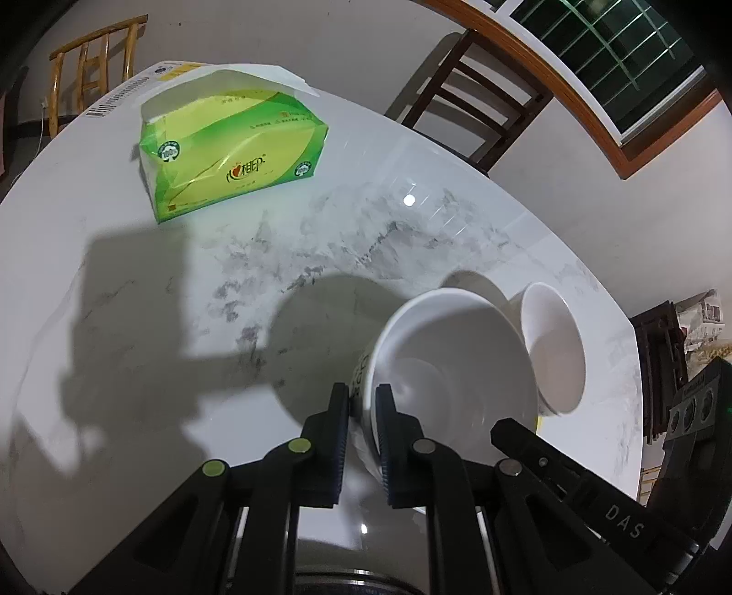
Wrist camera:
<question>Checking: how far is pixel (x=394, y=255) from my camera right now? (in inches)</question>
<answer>8.9 inches.</answer>
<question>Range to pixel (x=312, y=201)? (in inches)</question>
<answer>Approximately 8.4 inches.</answer>
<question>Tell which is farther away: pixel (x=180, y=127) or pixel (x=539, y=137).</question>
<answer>I'd go with pixel (x=539, y=137).</answer>
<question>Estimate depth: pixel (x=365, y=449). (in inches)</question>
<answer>Roughly 4.4 inches.</answer>
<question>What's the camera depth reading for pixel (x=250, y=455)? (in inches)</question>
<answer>It's roughly 5.4 inches from the lens.</answer>
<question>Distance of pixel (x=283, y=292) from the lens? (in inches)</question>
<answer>About 7.1 inches.</answer>
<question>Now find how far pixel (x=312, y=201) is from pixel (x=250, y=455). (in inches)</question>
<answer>I get 7.5 inches.</answer>
